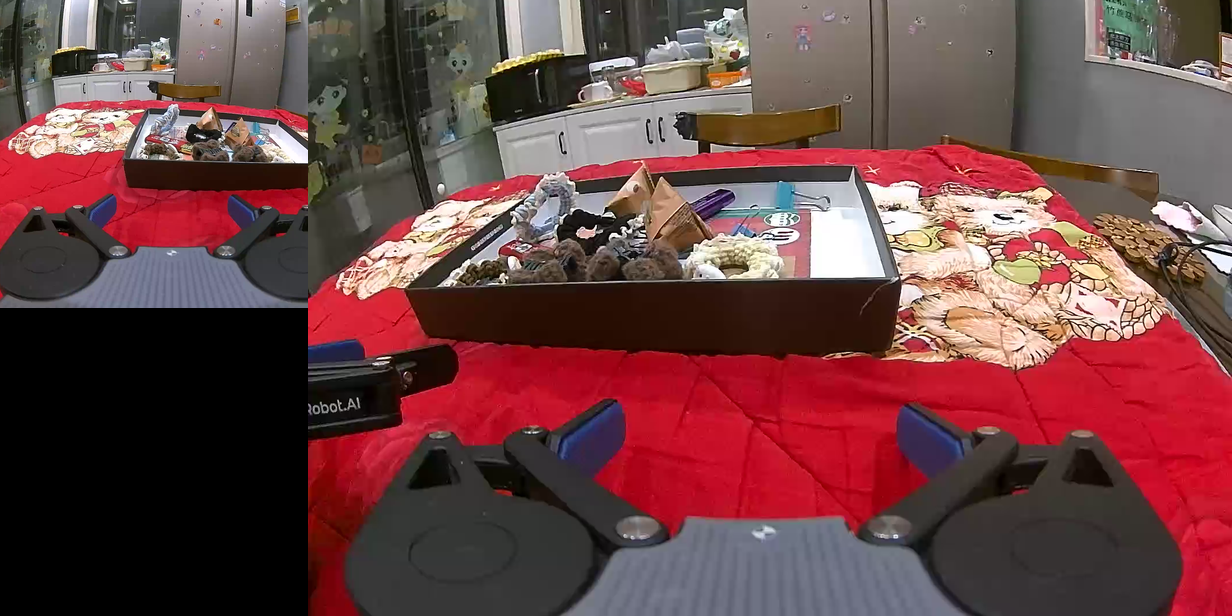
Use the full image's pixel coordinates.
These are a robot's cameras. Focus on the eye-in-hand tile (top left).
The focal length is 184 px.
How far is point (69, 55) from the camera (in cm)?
151.6
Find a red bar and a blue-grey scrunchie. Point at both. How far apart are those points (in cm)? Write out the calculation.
Red bar: at (166, 141), depth ≈ 29.8 cm
Blue-grey scrunchie: at (166, 120), depth ≈ 31.1 cm
Gap across the image ≈ 3.7 cm
Depth gap = 31.1 − 29.8 = 1.3 cm
Total distance = √(gap across the image² + depth gap²) = √(3.7² + 1.3²) = 3.9 cm
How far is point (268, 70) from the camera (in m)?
1.293
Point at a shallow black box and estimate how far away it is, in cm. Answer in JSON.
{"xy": [226, 175], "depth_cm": 20.9}
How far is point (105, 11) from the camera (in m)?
1.697
